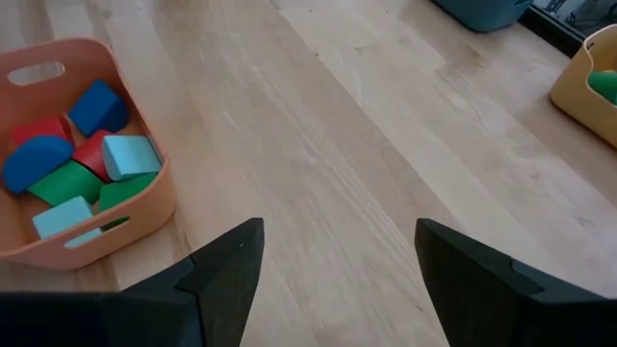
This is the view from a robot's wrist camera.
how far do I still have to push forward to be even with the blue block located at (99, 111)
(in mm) 141
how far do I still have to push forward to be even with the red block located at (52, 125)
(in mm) 121
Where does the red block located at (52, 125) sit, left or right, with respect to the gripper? left
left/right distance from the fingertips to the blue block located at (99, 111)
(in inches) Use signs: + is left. 6.7
